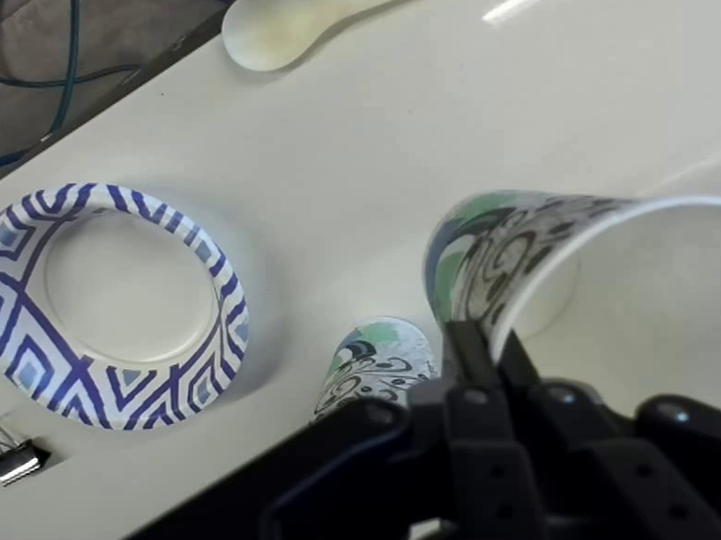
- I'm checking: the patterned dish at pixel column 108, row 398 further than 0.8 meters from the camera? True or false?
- false
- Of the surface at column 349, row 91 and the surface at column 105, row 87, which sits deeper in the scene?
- the surface at column 105, row 87
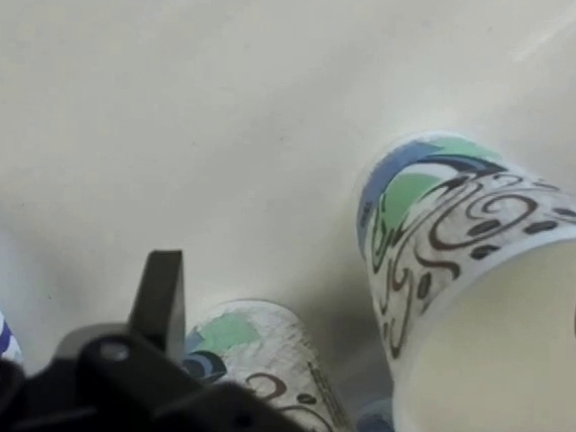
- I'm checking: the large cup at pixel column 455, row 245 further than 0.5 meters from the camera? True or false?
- false
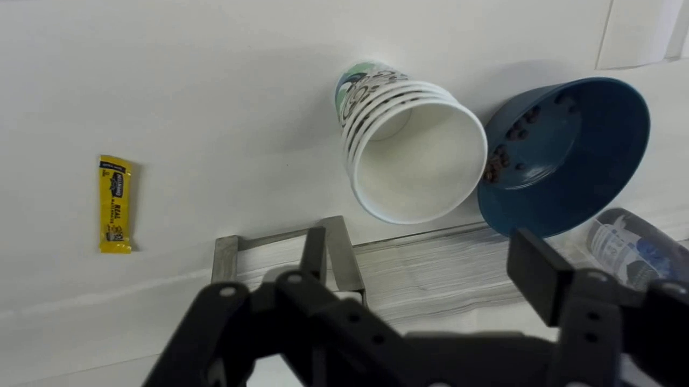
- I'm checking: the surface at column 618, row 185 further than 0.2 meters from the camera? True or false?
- true
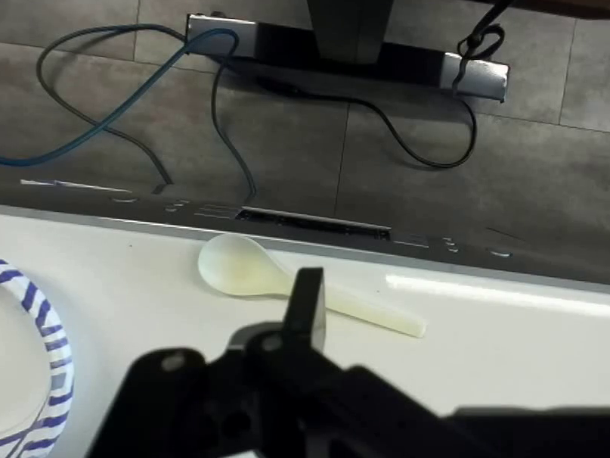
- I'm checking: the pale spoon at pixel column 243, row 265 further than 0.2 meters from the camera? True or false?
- true
